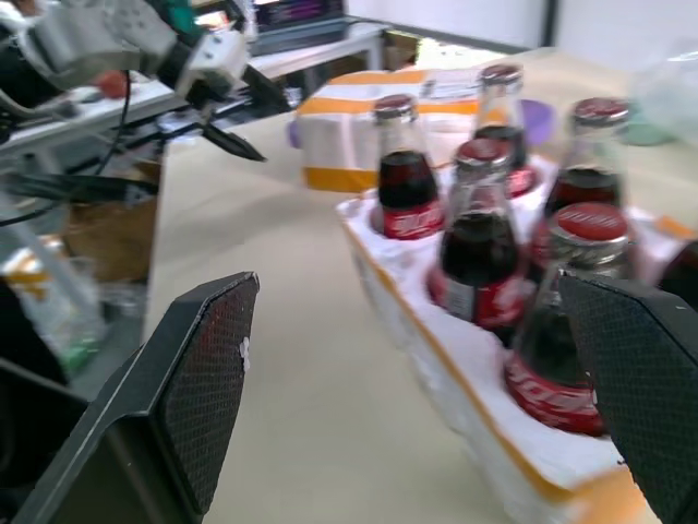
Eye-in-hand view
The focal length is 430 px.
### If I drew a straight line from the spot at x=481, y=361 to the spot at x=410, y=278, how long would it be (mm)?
approx. 74 millimeters

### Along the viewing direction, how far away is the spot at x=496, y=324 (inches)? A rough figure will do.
approx. 9 inches

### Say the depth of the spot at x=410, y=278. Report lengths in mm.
approx. 267 millimeters

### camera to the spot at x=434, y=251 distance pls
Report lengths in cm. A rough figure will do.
approx. 29 centimeters

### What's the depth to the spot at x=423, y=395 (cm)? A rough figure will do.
approx. 30 centimeters

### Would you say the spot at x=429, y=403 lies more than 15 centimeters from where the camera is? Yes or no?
yes

